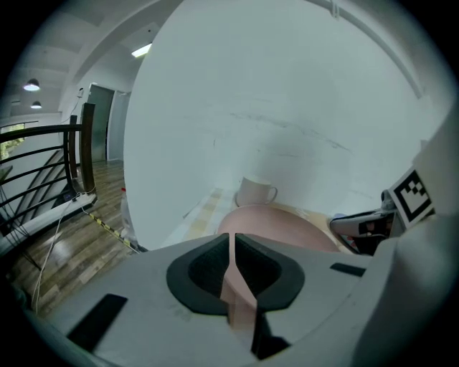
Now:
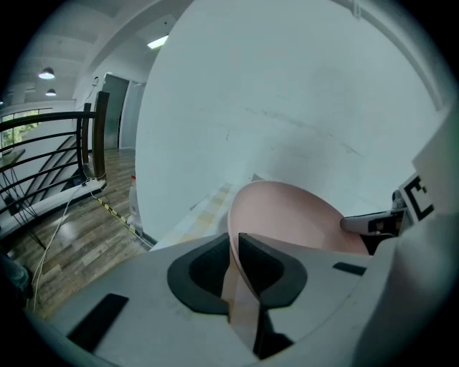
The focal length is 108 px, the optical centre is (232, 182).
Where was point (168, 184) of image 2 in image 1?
[158, 194]
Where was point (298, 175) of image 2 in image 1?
[286, 174]
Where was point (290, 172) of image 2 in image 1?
[278, 172]
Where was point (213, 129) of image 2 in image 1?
[199, 135]
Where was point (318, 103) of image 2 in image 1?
[301, 103]
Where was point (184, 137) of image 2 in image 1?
[171, 145]
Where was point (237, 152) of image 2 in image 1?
[225, 157]
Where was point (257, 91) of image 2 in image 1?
[241, 95]
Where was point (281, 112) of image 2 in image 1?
[265, 115]
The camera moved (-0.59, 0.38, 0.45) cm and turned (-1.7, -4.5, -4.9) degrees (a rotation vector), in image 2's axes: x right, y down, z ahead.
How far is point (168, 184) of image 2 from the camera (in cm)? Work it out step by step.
Match in image 1: (158, 194)
Lens distortion: too large to triangulate
Depth by eye ≈ 49.4 cm
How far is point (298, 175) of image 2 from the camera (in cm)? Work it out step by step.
Match in image 1: (286, 174)
Lens distortion: too large to triangulate
Depth by eye ≈ 35.0 cm
